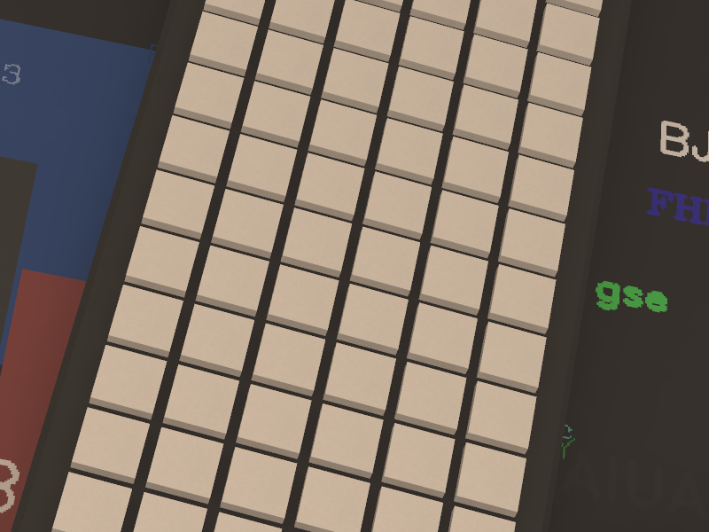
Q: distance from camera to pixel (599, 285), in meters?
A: Measured from the camera, pixel (599, 285) is 0.693 m away.
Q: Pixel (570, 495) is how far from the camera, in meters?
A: From where the picture was taken, pixel (570, 495) is about 0.654 m away.
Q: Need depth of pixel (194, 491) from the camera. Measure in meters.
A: The estimated depth of pixel (194, 491) from the camera is 0.612 m.
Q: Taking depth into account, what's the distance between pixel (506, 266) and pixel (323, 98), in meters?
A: distance from pixel (506, 266) to pixel (323, 98) is roughly 0.071 m
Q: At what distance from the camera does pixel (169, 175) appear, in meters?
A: Measured from the camera, pixel (169, 175) is 0.662 m away.
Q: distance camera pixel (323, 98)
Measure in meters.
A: Along the camera's viewing axis, pixel (323, 98) is 0.691 m out.
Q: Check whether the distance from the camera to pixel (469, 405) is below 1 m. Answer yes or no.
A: Yes.
